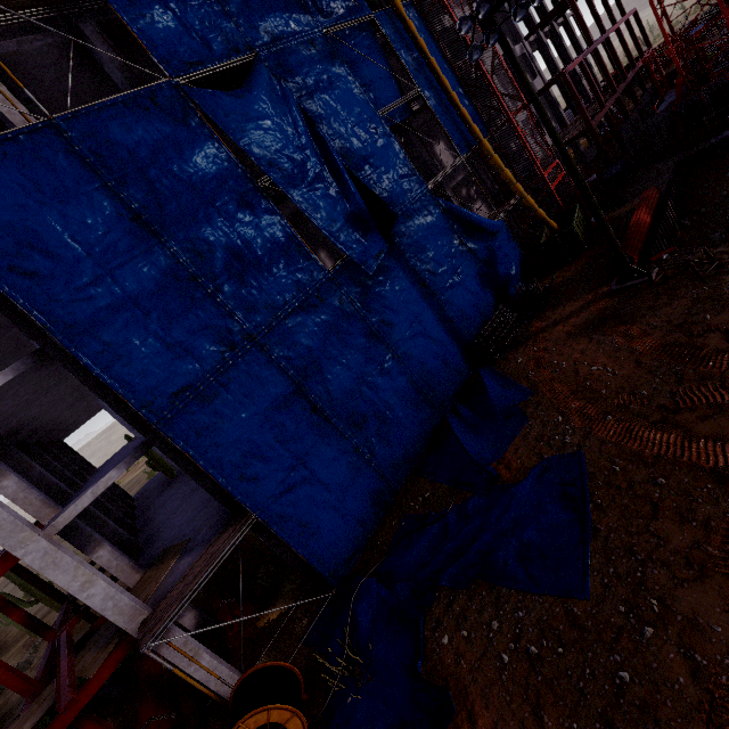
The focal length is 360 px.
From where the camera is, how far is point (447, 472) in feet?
43.5

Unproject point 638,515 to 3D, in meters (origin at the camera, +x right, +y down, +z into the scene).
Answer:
(6.02, 3.32, 8.02)

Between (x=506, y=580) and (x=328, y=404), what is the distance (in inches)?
294

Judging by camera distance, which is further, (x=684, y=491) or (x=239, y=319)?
(x=239, y=319)

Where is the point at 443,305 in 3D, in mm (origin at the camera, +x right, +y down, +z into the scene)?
(3767, -2791, 17344)

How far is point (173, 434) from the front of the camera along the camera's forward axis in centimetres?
1041

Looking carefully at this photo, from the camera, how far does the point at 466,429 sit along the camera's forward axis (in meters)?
14.3

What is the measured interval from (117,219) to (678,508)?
51.9 ft

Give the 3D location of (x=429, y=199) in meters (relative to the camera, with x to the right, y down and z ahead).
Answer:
(3.24, -8.15, 18.05)

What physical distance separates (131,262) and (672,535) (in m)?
14.8

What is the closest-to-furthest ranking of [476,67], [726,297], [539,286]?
1. [726,297]
2. [539,286]
3. [476,67]

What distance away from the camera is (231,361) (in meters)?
11.6

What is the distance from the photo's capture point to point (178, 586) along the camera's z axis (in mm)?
10875

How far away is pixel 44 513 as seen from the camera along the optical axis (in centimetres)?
1291

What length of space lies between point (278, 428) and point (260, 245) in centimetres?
640

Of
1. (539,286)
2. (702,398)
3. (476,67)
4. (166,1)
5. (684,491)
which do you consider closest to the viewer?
(684,491)

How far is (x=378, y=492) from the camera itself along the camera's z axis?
1375 centimetres

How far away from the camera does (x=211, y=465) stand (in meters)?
10.8

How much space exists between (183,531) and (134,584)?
232 cm

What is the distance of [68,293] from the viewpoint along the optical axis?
9633 millimetres

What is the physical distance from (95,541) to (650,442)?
18.3m

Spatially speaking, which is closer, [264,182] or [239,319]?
[239,319]
